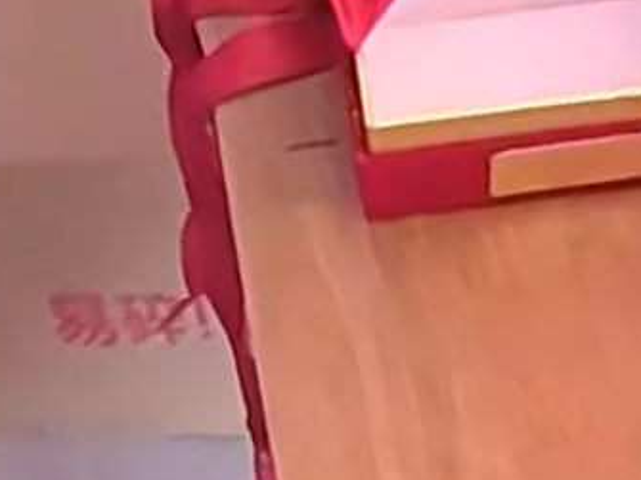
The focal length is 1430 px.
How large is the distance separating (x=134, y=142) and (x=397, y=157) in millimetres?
553

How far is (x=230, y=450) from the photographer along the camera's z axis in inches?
48.55

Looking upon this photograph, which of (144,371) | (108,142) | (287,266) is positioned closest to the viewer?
(287,266)

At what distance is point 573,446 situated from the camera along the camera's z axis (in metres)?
0.413

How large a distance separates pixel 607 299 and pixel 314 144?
0.114m

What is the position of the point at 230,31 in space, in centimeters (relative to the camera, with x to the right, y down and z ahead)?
(-3.3, -7.6, 52.4)

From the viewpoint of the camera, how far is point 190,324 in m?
1.091

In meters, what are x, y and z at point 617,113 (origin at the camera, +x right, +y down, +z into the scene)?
(0.090, -0.038, 0.437)

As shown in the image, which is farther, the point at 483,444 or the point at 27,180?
the point at 27,180

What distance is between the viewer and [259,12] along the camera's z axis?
52.2 cm

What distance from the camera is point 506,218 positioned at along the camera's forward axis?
465 mm

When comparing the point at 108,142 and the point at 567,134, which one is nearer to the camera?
the point at 567,134

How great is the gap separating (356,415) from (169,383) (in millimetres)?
801

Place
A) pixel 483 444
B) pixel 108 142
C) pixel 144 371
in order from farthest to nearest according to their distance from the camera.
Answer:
1. pixel 144 371
2. pixel 108 142
3. pixel 483 444

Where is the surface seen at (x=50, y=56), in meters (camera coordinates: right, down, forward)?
(-0.188, -0.128, 0.999)

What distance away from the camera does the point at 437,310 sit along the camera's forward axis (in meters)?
0.447

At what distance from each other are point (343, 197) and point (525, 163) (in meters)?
0.063

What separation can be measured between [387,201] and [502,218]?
0.128 ft

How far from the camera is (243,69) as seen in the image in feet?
1.699

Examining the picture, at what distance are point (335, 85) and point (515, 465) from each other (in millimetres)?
158

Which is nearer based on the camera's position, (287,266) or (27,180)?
(287,266)

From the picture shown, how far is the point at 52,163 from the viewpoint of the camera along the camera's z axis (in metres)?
0.976

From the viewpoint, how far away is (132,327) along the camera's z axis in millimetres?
1092
